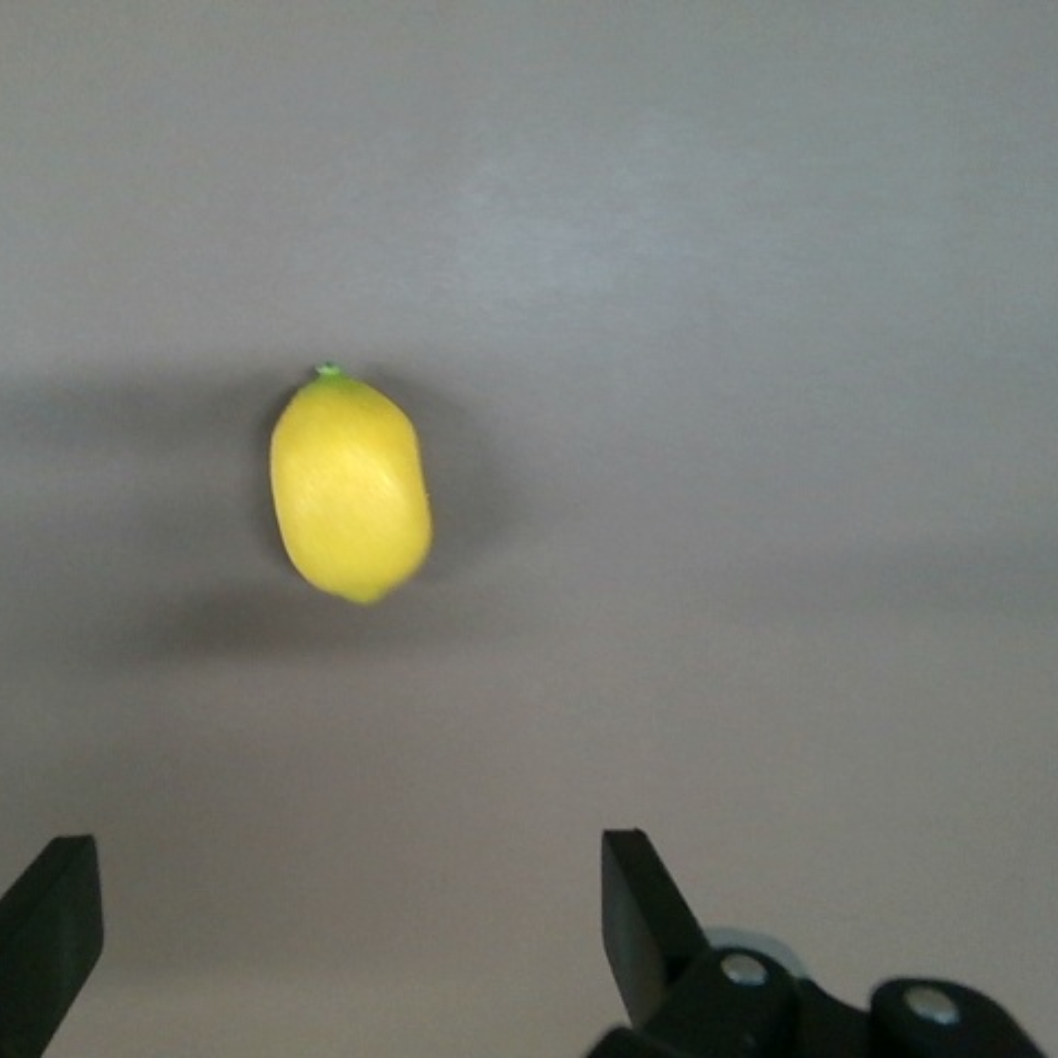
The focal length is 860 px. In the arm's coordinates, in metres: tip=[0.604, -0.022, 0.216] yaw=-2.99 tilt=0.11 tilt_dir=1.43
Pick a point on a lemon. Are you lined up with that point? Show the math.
Lemon: pixel (351, 490)
Going straight down, the gripper lands at: (390, 589)
Error right in the picture ≈ -0.013 m
Error up in the picture ≈ 0.041 m
Picture right, in the arm's axes = (cos(yaw), sin(yaw)) = (cos(-2.99), sin(-2.99)) = (-0.989, -0.151)
Picture up, in the arm's axes = (-sin(yaw), cos(yaw)) = (0.151, -0.989)
Move = error right · picture right + error up · picture up = -0.013 · (-0.989, -0.151) + 0.041 · (0.151, -0.989) = (0.019, -0.039) m
New position = tip + move = (0.604, -0.022) + (0.019, -0.039) = (0.623, -0.061) m
Distance to move = √(0.019² + (-0.039)²) = 0.043 m
Lined up (within 0.02 m)? 0.043 ≥ 0.02, so no
